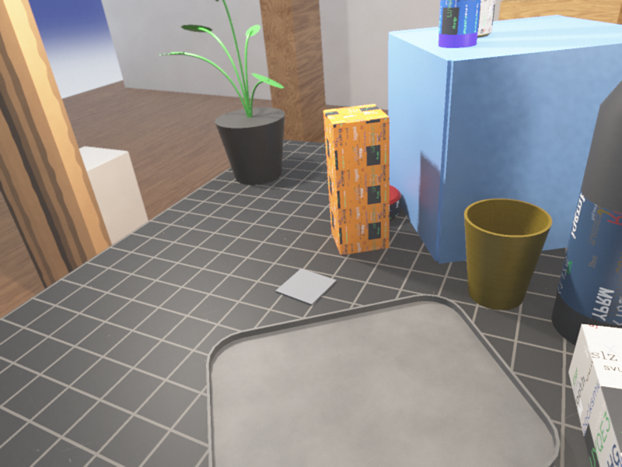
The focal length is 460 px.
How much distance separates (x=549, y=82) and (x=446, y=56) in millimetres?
117

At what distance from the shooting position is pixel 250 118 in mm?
868

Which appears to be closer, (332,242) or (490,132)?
(490,132)

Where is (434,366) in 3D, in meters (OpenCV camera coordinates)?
(0.123, 0.133, 0.461)

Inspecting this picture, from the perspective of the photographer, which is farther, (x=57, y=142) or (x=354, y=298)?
(x=57, y=142)

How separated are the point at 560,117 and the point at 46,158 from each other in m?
1.241

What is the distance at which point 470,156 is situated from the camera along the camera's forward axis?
1.797 feet

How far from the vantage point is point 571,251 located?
17.88 inches

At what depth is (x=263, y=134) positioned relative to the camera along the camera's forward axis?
83.6cm

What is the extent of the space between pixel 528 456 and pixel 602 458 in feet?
0.174

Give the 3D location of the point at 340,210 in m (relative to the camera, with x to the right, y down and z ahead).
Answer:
(0.040, -0.031, 0.621)

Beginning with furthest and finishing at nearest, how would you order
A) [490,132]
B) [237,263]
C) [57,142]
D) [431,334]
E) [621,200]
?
[57,142], [237,263], [490,132], [431,334], [621,200]

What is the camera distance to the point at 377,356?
480 millimetres

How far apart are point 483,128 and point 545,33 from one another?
0.188 metres

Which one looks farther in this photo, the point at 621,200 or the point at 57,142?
the point at 57,142

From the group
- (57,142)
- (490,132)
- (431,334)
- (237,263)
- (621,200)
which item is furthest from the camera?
(57,142)

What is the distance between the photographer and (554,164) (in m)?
0.565

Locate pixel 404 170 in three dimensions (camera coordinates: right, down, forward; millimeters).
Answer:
(146, -98, 722)

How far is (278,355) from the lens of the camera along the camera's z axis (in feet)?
1.616

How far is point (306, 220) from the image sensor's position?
755 millimetres

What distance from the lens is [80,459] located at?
406mm

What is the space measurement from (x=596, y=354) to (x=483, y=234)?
0.151 meters

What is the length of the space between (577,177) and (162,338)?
0.540 metres
